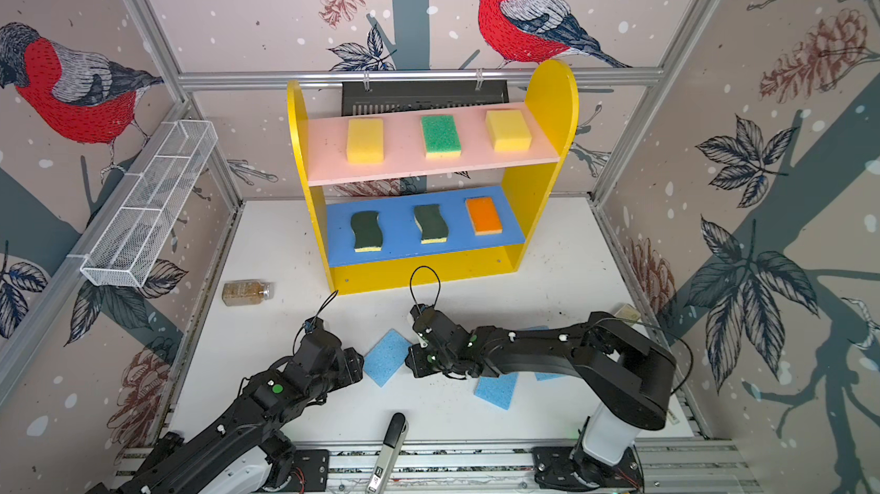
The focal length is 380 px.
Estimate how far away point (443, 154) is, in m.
0.733
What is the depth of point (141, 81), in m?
0.849
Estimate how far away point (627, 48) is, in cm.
90.9
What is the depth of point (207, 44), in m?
0.898
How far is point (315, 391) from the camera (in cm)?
65.2
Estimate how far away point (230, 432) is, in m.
0.515
